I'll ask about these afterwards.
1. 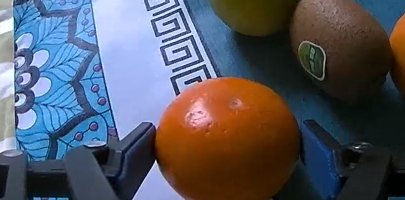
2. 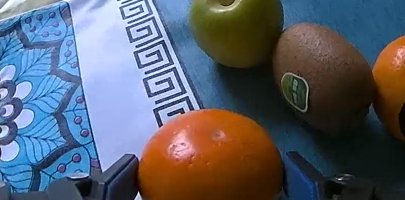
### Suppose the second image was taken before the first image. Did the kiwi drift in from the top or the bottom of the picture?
the bottom

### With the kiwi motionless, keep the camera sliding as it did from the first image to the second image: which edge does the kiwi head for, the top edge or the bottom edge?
the bottom edge

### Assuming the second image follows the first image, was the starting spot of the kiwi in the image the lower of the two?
no

